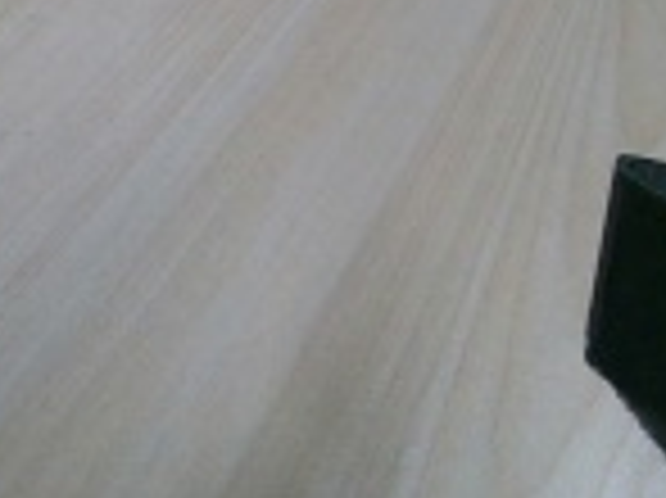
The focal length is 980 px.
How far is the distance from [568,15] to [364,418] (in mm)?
111

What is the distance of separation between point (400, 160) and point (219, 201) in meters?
0.04

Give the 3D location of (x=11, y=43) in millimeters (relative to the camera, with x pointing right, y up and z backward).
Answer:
(-61, 39, -179)

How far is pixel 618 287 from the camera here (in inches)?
3.96

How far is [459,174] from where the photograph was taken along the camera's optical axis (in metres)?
0.19

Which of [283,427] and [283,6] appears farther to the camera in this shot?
[283,6]

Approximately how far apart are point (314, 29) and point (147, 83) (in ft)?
0.13

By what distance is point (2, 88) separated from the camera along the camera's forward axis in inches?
6.79

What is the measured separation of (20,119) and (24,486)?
0.07 meters

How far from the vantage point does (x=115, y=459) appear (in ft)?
0.46

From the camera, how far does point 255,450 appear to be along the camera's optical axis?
5.83 inches

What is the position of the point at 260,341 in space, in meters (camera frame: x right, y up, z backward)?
(-0.012, -0.015, -0.158)

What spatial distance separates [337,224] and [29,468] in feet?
0.22

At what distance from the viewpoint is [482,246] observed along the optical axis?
180 millimetres

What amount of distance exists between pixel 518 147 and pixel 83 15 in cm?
8.8

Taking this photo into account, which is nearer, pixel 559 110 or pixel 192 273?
pixel 192 273

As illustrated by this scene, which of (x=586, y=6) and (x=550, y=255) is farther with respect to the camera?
(x=586, y=6)

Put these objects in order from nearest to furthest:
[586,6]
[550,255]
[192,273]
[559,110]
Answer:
[192,273] < [550,255] < [559,110] < [586,6]

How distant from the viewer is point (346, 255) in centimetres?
17.1

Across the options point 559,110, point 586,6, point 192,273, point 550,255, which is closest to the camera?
point 192,273

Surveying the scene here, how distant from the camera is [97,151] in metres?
0.17

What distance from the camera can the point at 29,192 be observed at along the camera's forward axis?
162 mm

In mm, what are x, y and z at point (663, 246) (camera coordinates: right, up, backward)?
(29, 1, -94)
